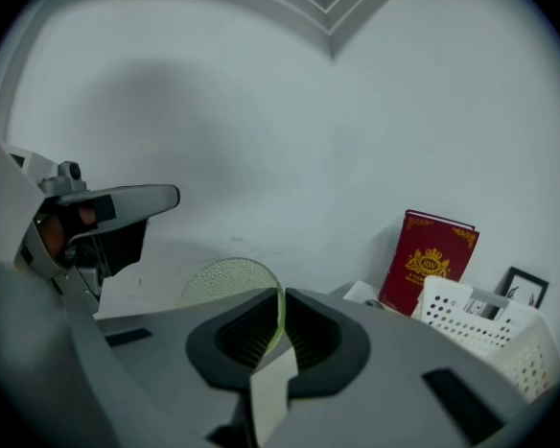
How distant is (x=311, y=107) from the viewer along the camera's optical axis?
36.6 cm

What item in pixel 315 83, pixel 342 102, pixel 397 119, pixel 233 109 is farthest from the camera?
pixel 342 102

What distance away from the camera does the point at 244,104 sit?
0.263 m

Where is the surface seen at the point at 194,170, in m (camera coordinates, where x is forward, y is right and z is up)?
(0.252, -0.171, 0.105)

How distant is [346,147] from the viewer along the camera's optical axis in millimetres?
442

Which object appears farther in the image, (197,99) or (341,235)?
(341,235)

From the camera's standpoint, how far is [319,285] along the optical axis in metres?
0.647

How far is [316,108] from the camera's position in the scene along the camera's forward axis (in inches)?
14.89

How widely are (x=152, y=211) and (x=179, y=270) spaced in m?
0.237

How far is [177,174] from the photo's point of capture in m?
0.236

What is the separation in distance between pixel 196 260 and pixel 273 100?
0.433 metres

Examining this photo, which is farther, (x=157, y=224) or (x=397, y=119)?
(x=397, y=119)

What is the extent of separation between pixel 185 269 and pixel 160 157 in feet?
0.769

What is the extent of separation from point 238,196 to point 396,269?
434 millimetres

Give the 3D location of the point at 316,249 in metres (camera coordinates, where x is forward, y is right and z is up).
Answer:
(0.555, 0.145, -0.103)

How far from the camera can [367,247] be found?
1.529 ft

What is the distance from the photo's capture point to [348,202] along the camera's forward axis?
0.494 m

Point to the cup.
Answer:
(226, 279)
